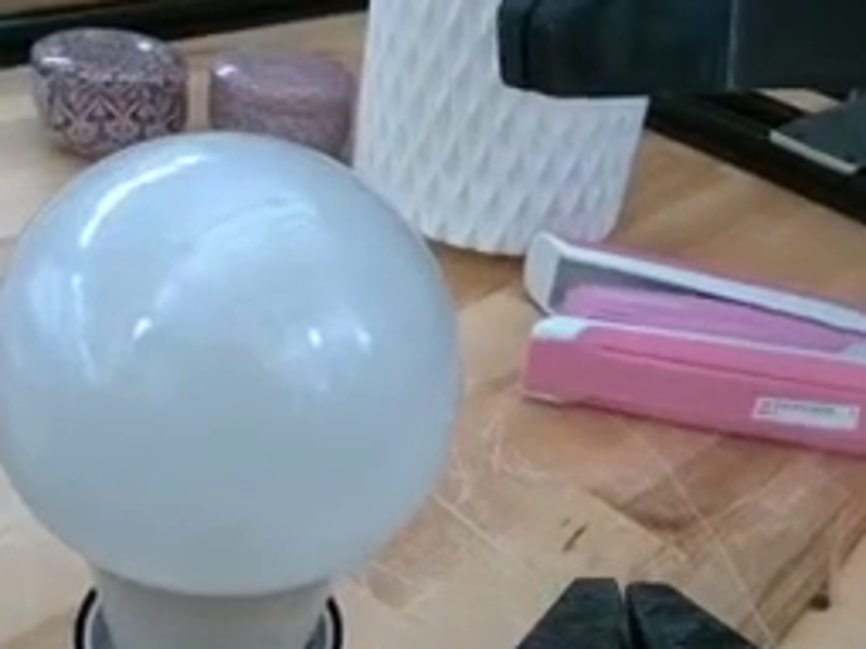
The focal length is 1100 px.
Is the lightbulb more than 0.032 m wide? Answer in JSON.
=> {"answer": true}
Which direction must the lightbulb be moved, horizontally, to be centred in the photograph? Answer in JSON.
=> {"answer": "right"}
